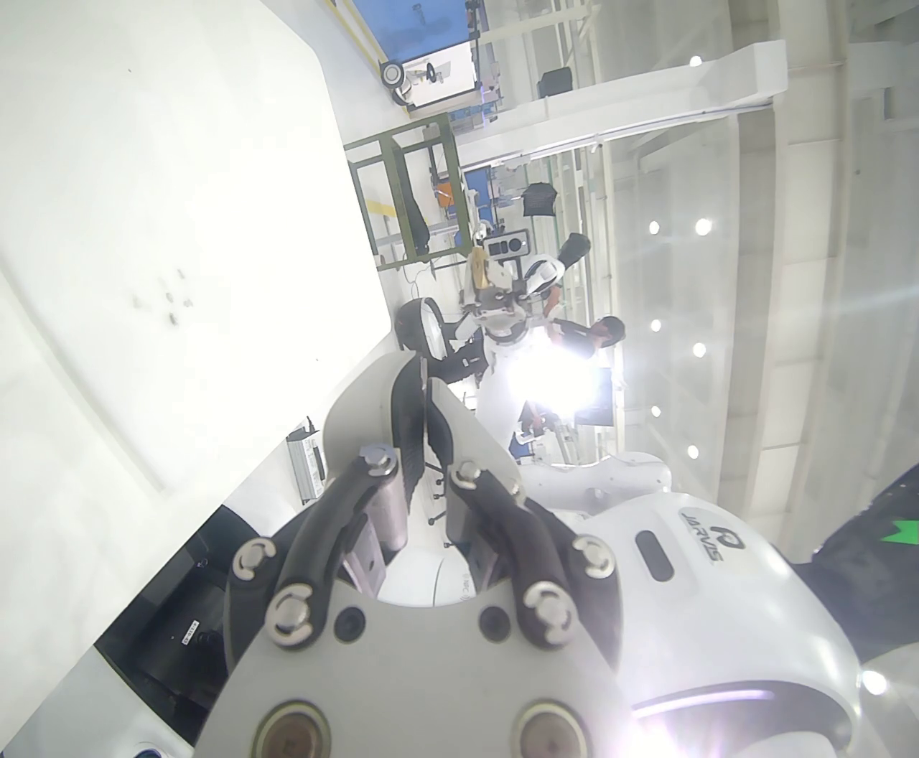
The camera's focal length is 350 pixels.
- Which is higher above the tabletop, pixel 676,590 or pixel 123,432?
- pixel 676,590
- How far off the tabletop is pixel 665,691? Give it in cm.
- 37.6 centimetres
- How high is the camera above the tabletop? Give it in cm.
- 27.0 centimetres
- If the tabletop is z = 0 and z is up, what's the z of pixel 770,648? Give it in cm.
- 46.8 centimetres
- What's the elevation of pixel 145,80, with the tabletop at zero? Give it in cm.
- 0.0 centimetres
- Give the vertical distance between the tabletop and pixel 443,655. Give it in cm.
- 25.4 centimetres
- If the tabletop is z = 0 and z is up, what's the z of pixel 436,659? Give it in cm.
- 25.3 centimetres
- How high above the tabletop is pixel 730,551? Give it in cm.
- 47.5 centimetres
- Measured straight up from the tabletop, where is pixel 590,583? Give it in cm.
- 28.1 centimetres
